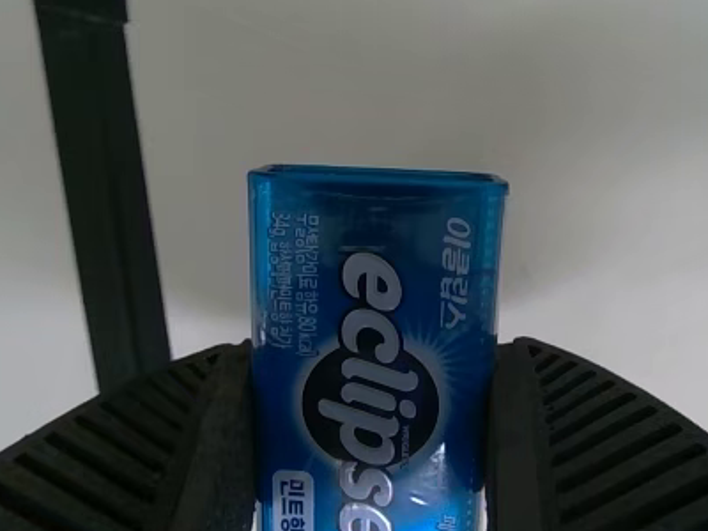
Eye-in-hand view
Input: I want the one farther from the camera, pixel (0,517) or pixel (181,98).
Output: pixel (181,98)
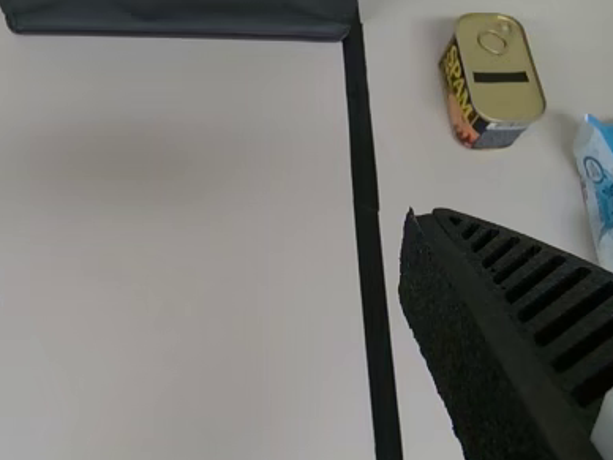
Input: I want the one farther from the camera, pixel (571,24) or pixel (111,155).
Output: pixel (571,24)
